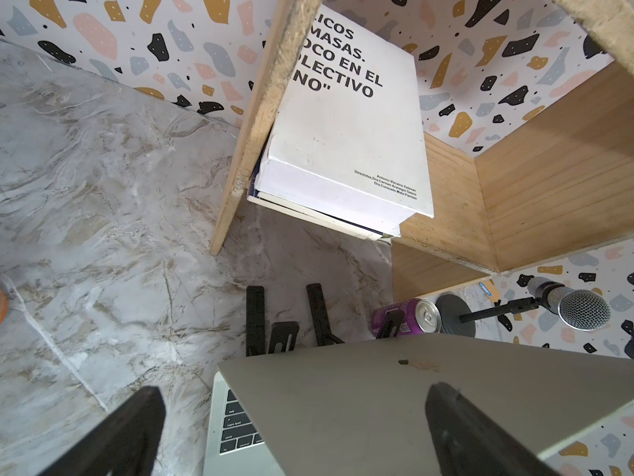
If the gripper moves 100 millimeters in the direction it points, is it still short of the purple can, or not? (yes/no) Yes.
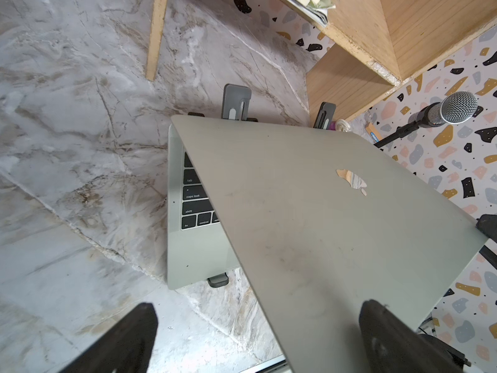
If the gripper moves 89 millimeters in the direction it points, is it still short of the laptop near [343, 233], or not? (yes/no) No.
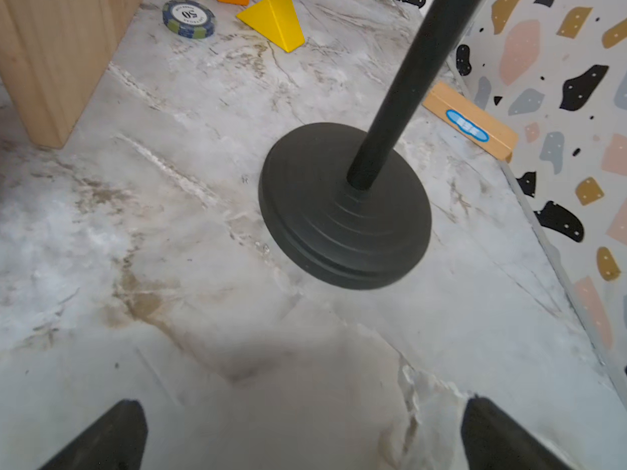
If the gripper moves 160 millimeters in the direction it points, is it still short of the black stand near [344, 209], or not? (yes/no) No.
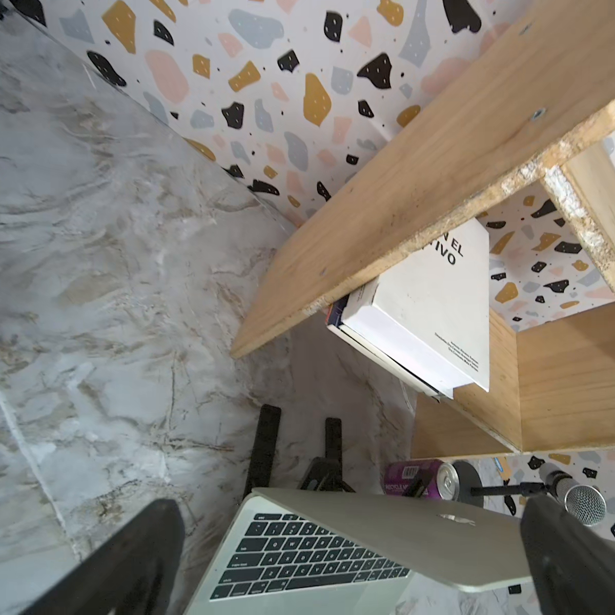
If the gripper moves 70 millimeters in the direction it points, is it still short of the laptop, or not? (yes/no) Yes.
